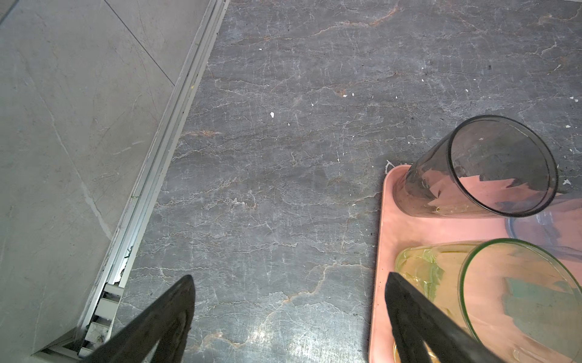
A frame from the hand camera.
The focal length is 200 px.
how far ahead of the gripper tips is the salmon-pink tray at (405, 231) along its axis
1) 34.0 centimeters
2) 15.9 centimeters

2)

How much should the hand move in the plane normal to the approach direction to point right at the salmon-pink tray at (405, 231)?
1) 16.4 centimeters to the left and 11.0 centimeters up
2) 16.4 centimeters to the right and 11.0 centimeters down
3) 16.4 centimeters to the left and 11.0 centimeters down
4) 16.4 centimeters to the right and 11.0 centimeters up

2)

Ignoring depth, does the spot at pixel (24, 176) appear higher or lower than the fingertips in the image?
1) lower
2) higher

2)

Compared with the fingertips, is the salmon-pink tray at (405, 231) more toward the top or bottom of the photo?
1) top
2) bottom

1)

